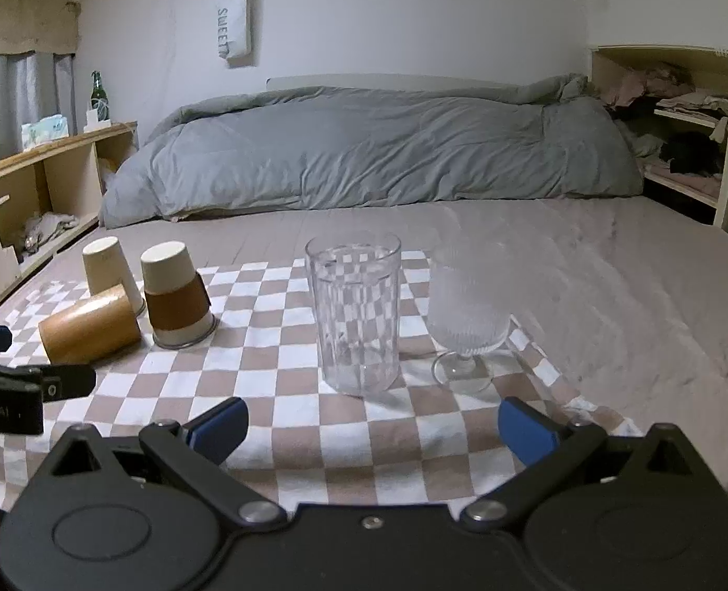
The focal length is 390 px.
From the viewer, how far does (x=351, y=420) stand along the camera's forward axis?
1.000 feet

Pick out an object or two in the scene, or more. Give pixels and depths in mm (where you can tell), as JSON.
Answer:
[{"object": "sleeved cup", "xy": [175, 294], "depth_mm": 383}, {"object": "tall clear glass", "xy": [355, 318]}]

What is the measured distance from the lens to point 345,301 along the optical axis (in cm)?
29.1

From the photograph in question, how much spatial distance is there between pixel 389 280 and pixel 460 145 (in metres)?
1.001

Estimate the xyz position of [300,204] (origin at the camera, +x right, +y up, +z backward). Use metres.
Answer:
(-0.182, 0.261, -1.090)

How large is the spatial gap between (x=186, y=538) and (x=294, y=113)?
1302mm

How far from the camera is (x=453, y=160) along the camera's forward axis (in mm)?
1119

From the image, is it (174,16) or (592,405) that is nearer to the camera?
(592,405)

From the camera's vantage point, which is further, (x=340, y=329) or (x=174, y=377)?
(x=174, y=377)

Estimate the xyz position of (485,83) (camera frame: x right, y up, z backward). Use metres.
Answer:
(0.471, 0.844, -1.317)

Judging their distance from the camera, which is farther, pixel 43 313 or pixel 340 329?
pixel 43 313

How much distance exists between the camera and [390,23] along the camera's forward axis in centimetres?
119.6

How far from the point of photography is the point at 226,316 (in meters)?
0.450

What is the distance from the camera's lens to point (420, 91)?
4.182ft

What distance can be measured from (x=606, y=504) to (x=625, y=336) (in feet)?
1.843

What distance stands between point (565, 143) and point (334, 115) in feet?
2.622

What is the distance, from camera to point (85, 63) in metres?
1.074

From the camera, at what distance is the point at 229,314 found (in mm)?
455
